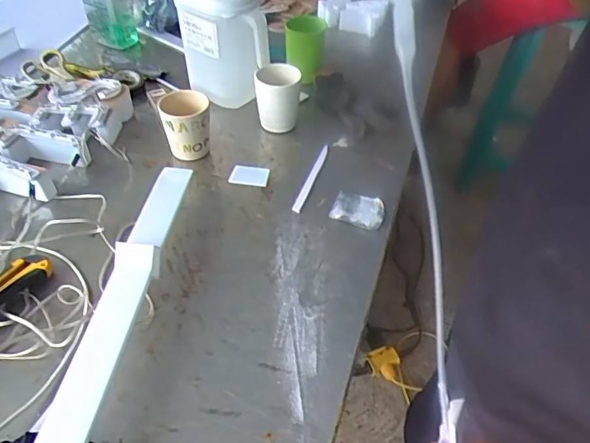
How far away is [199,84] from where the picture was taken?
94.3 centimetres

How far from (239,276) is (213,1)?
1.461 feet

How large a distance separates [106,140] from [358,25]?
2.008 ft

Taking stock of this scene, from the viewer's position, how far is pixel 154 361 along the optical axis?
54.1 centimetres

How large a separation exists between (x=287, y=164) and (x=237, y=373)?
363mm

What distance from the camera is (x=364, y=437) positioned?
1248mm

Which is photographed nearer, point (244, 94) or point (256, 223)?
point (256, 223)

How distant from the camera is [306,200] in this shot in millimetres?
722

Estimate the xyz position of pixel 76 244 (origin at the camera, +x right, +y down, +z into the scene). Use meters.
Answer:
(-0.289, 0.030, 0.668)

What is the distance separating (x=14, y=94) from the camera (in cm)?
86.3

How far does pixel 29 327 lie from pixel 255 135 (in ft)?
1.46

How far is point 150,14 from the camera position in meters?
1.16

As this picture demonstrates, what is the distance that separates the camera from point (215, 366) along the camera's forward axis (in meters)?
0.54

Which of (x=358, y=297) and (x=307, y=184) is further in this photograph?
(x=307, y=184)

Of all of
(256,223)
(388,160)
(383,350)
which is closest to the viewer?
(256,223)

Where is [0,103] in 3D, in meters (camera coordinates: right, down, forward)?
(-0.494, -0.197, 0.849)

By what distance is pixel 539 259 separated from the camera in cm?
29.3

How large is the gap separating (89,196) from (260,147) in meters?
0.27

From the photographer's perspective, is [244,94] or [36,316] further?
[244,94]

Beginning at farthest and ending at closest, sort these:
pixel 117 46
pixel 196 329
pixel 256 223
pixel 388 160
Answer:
pixel 117 46 > pixel 388 160 > pixel 256 223 > pixel 196 329

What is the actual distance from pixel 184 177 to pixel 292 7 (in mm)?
704

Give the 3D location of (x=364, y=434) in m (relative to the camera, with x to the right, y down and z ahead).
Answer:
(0.173, 0.527, 1.254)

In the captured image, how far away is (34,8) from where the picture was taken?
1158 millimetres
